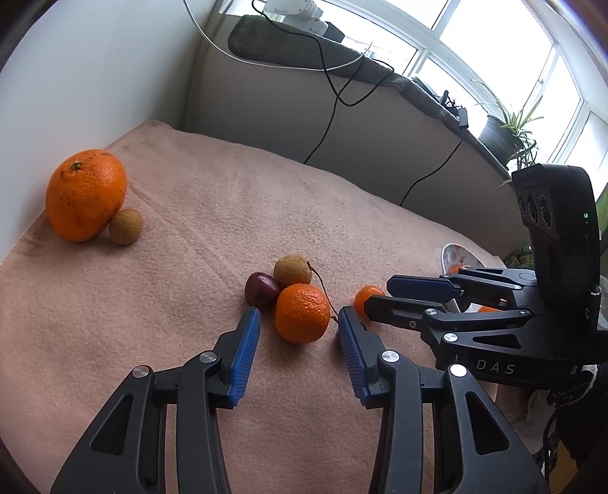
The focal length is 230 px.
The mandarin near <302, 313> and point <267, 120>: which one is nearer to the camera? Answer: mandarin near <302, 313>
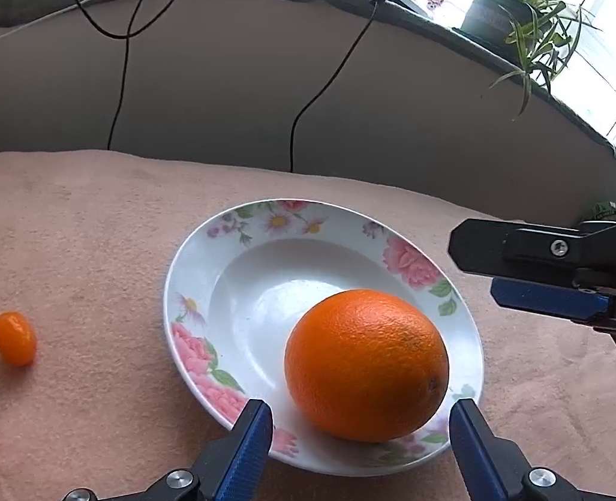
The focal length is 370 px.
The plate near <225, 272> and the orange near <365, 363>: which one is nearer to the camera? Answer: orange
